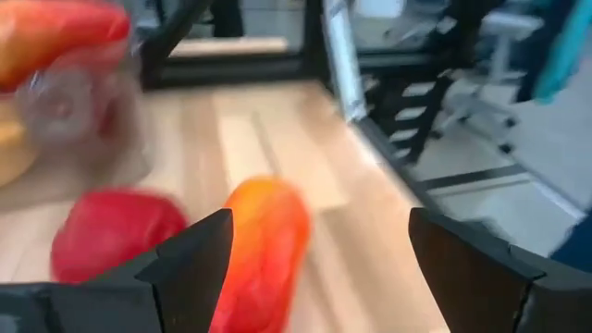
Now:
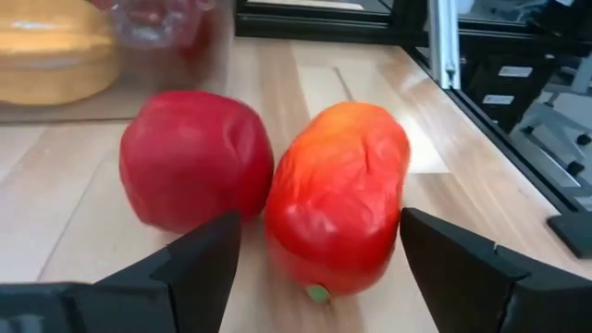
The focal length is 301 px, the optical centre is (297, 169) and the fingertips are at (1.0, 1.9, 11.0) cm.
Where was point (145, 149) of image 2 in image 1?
[74, 255]
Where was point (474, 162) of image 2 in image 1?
[368, 192]
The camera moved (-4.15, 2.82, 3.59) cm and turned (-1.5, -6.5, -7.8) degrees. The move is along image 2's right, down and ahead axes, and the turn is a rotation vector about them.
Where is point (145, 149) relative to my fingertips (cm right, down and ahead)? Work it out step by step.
In image 1: (74, 255)
Lens distortion: small
Without the rotation = (74, 255) rotated by (1.5, 6.5, 7.8) degrees = (116, 214)
Disparity in y = 214 − 149 = 65 px
Pixels from centre = 214 − 169 = 45 px
Depth = (focal length × move down − pixels from centre × move ahead) ÷ disparity = (301 × 2.82 − 45 × 3.59) ÷ 65 = (848.82 − 161.55) ÷ 65 = 687.27 ÷ 65 = 10.6 cm
Right of the camera = (x − centre x) × depth ÷ focal length = (145 − 297) × 10.6 ÷ 301 = -5.4 cm
Down from the camera = (y − centre y) × depth ÷ focal length = (149 − 169) × 10.6 ÷ 301 = -0.7 cm
Offset = (right, down, depth) − fingertips = (-5.4, -0.7, 10.6) − (1.0, 1.9, 11.0) = (-6.4, -2.6, -0.4) cm
Between the fingers? no
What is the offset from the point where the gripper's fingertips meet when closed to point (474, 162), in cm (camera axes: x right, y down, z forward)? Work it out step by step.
In image 1: (368, 192)
Lens distortion: small
Without the rotation = (368, 192) rotated by (1.5, 6.5, 7.8) degrees = (401, 197)
Disparity in x = 401 − 474 = -73 px
Pixels from centre = 401 − 297 = 104 px
Depth = (focal length × move right − pixels from centre × move ahead) ÷ disparity = (301 × (-4.15) − 104 × 3.59) ÷ (-73) = (-1249.15 − 373.36) ÷ (-73) = -1622.51 ÷ (-73) = 22.2 cm
Right of the camera = (x − centre x) × depth ÷ focal length = (474 − 297) × 22.2 ÷ 301 = 13.1 cm
Down from the camera = (y − centre y) × depth ÷ focal length = (162 − 169) × 22.2 ÷ 301 = -0.5 cm
Offset = (right, down, depth) − fingertips = (13.1, -0.5, 22.2) − (1.0, 1.9, 11.0) = (12.1, -2.4, 11.2) cm
Between the fingers? no
